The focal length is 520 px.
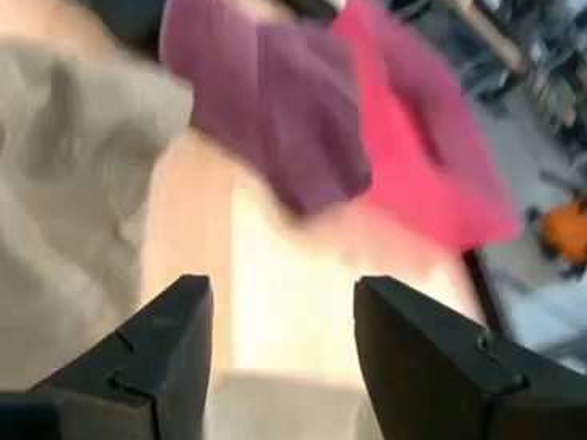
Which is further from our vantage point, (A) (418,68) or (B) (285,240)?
(A) (418,68)

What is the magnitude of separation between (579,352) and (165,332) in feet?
9.570

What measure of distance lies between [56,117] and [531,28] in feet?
11.166

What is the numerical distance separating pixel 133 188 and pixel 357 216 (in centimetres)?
22.8

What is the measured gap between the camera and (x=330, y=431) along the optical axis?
0.954ft

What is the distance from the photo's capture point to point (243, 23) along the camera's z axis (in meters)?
0.349

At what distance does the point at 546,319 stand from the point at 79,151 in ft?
11.532

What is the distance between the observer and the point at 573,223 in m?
3.888

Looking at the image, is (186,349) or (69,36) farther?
(69,36)

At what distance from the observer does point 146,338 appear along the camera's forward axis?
72mm

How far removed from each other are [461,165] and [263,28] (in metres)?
0.311

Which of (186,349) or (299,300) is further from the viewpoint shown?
(299,300)

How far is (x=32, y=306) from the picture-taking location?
15.0 centimetres

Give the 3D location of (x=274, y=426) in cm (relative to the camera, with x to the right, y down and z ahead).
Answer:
(-1.0, 10.4, 26.6)

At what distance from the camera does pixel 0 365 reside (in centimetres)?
16.3

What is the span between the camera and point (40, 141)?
197 mm

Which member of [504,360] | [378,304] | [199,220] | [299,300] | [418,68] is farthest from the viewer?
[418,68]

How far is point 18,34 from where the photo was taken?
10.41 inches

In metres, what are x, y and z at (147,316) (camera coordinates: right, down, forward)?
(-0.023, 0.015, 0.080)

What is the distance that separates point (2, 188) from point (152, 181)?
0.136 metres

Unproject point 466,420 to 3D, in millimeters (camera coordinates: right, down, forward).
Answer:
(21, 25, 69)

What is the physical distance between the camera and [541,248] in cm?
394.3

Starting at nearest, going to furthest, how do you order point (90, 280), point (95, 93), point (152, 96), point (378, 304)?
point (378, 304) < point (90, 280) < point (95, 93) < point (152, 96)
